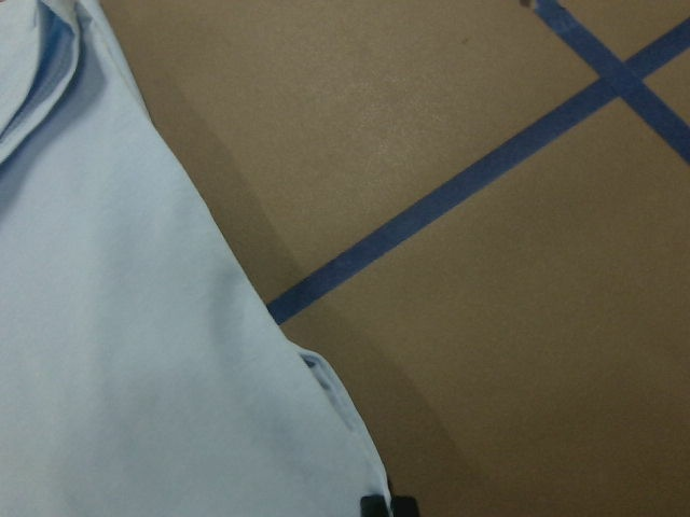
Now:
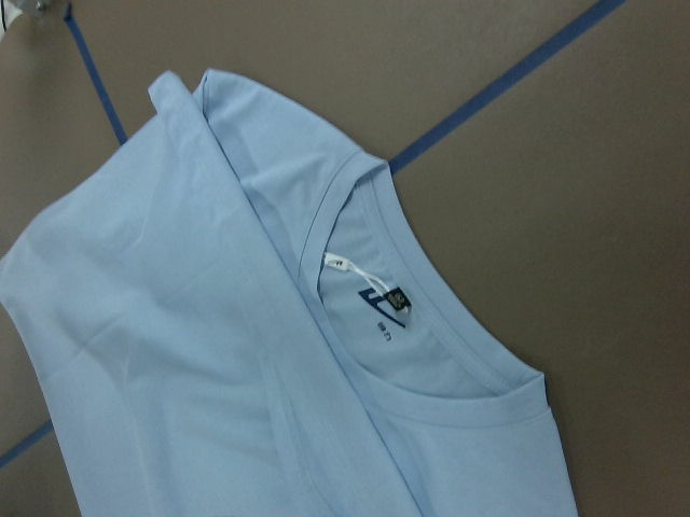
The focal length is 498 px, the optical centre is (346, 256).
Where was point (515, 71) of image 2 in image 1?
[367, 250]
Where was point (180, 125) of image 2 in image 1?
out of view
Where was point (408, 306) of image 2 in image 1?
out of view
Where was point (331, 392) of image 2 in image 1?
out of view
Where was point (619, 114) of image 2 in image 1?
[522, 337]
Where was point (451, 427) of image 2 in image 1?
out of view
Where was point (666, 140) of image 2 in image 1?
[596, 388]
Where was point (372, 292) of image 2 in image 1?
out of view
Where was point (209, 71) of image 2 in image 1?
out of view
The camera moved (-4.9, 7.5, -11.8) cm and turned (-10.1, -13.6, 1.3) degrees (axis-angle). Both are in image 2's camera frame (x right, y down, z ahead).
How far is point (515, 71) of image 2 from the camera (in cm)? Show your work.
Same point in image 1: (367, 250)
Lens distortion: small
Without the rotation = (367, 250) rotated by (10.1, 13.6, -1.3) degrees = (490, 157)
Disparity in y = 157 - 71 = 86 px
Pixels from centre = 157 - 256 = -99 px
Depth = (focal length × move down - pixels from centre × move ahead) / disparity = (498 × 7.5 - (-99) × (-11.8)) / 86 = (3735 - 1168.2) / 86 = 2566.8 / 86 = 29.8 cm
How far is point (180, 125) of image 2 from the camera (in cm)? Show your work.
Same point in image 1: out of view, so can't triangulate
Depth ≈ 41.3 cm
